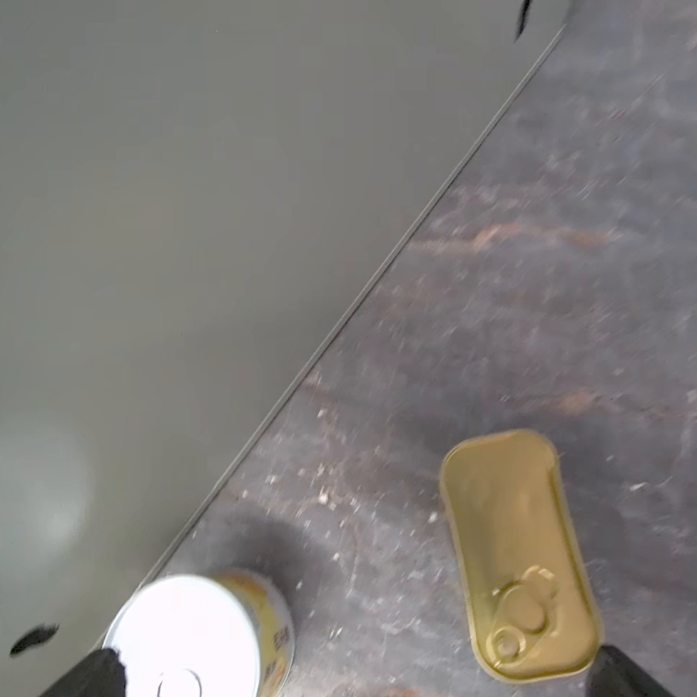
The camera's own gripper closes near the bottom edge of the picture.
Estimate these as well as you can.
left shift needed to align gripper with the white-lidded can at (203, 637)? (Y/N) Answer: Y.
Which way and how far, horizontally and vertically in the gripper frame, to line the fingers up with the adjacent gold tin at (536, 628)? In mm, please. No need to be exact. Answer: Right by 81 mm / down by 88 mm.
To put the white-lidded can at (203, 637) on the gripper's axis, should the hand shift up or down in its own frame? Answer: Down.
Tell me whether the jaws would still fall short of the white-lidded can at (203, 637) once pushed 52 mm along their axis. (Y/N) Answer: Y.
